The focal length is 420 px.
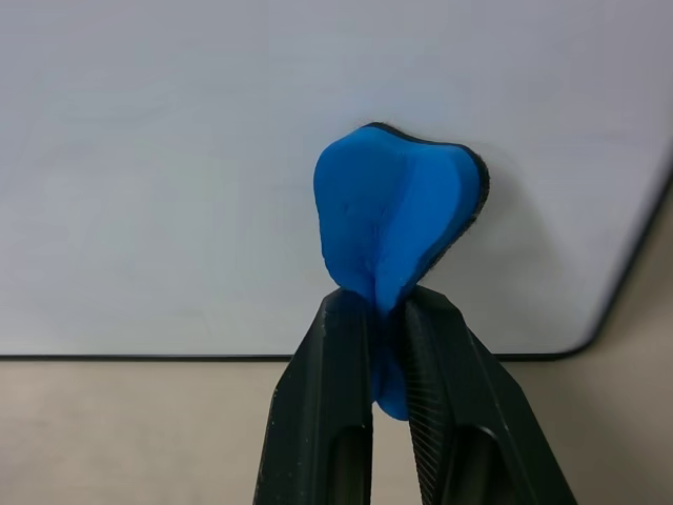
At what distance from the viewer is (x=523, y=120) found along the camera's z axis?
0.265ft

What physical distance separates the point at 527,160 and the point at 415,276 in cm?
3.3

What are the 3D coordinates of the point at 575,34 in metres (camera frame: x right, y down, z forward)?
(0.042, -0.038, 0.071)

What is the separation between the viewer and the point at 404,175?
84mm

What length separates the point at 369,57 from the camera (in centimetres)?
7.6

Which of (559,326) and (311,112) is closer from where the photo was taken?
(311,112)

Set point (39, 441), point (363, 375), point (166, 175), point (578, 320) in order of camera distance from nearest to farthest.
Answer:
point (363, 375)
point (166, 175)
point (578, 320)
point (39, 441)

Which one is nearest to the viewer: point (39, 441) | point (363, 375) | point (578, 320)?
point (363, 375)

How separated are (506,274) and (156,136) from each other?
0.089 metres

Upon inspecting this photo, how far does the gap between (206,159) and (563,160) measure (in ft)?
0.252

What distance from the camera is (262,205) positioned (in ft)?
0.327

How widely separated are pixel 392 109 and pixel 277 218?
38mm

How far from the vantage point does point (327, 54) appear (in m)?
0.076

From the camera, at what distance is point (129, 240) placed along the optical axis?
0.364 feet

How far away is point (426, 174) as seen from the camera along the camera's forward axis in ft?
0.271

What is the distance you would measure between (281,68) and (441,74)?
3.0 cm

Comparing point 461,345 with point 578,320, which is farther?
point 578,320

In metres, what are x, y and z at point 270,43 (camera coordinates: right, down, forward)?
(-0.011, -0.038, 0.076)

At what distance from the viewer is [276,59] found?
7.8 cm

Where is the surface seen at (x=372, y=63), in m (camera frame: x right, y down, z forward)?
(0.008, -0.035, 0.077)

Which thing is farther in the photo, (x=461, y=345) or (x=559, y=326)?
(x=559, y=326)

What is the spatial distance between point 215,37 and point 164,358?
12.4cm

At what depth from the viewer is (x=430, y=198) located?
0.083m
